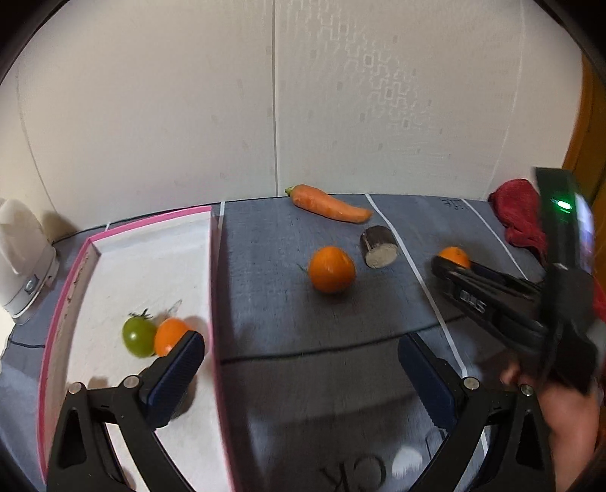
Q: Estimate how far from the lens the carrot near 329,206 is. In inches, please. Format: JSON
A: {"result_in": 10.3}
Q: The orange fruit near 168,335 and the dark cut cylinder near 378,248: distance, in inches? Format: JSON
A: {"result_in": 7.3}
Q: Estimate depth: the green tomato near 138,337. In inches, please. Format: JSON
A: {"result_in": 5.3}
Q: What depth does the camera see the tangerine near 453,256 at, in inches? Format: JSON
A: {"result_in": 7.3}
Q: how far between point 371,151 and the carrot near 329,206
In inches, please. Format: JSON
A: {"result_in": 4.0}
